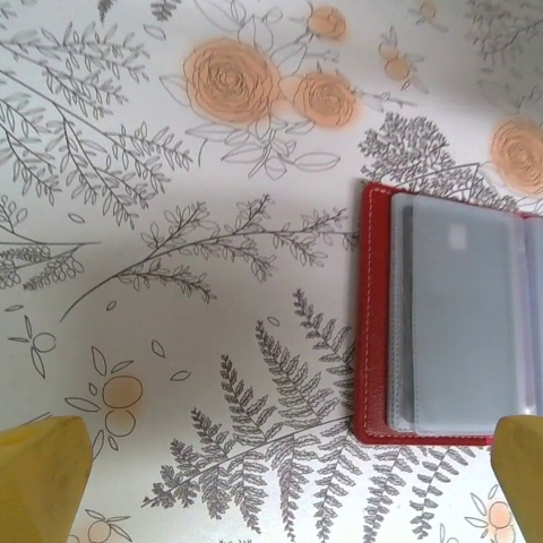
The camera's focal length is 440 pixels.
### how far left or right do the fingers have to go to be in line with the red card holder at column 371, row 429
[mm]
25 to the right

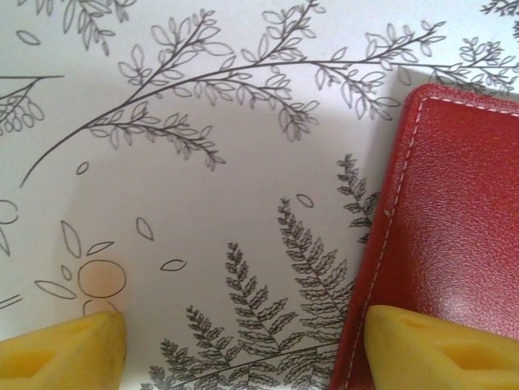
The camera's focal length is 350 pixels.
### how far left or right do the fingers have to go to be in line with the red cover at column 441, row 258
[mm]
52 to the right

